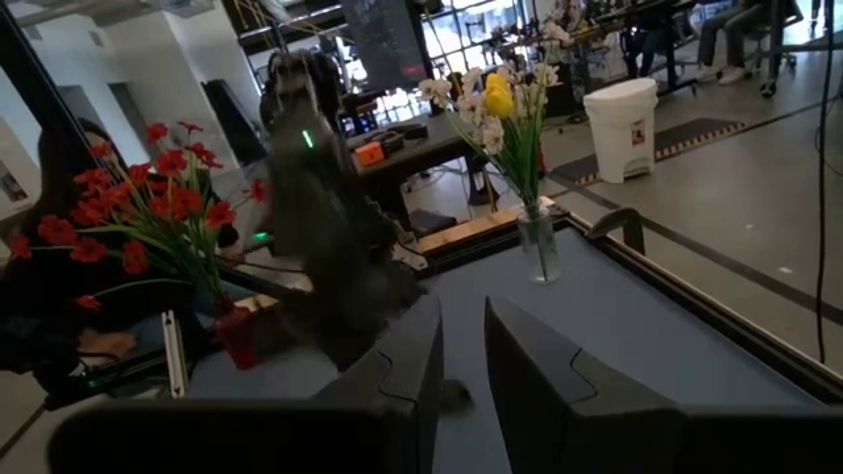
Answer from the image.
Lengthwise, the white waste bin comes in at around 63 cm.
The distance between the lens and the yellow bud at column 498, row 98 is 52 cm.
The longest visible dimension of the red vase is 12 cm.
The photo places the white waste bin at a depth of 277 cm.
